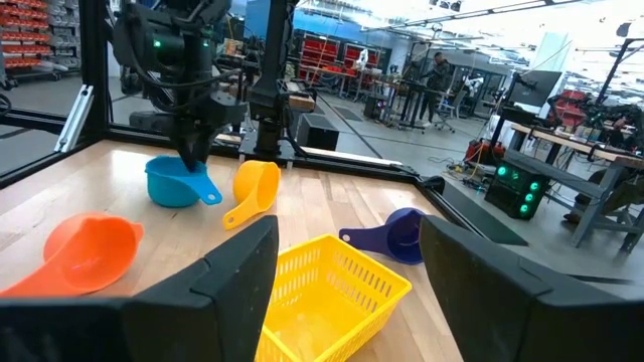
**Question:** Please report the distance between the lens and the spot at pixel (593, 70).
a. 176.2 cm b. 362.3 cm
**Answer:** b

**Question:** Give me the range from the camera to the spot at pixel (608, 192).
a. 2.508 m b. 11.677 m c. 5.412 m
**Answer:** a

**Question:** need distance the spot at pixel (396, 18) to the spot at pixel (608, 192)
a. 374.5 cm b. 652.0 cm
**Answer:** a

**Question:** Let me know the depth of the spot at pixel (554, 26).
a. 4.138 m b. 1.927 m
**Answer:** a

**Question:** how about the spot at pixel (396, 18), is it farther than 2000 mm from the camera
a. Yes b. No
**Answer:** a

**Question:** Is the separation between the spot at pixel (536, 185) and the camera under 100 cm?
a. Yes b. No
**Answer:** b

